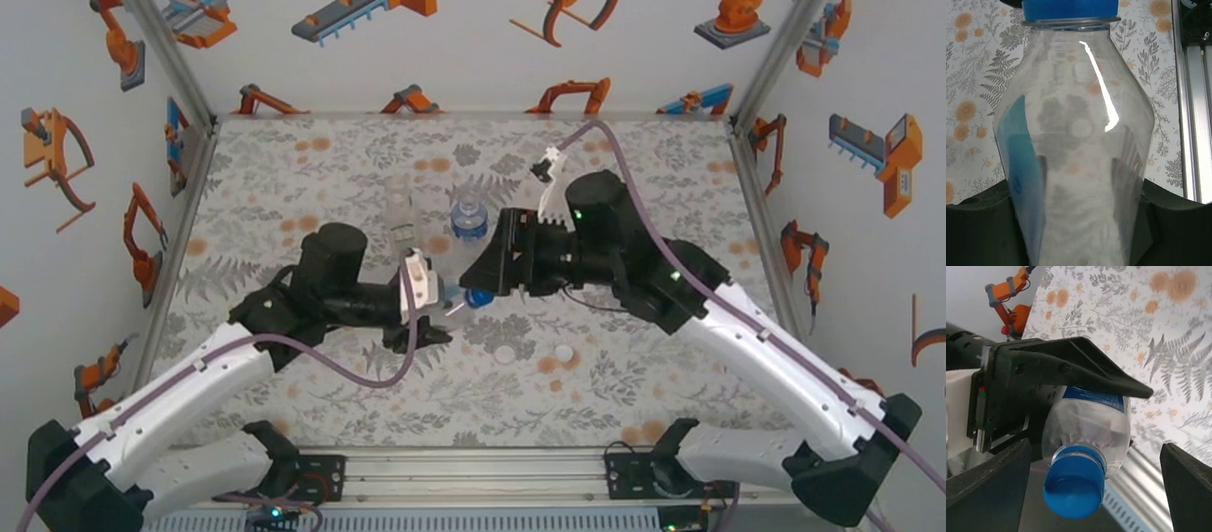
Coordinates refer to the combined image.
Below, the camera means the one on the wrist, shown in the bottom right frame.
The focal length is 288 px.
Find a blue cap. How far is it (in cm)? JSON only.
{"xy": [1074, 487], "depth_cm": 13.7}
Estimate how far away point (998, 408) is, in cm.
19.4
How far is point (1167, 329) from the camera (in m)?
0.44
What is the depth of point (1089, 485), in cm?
13.6
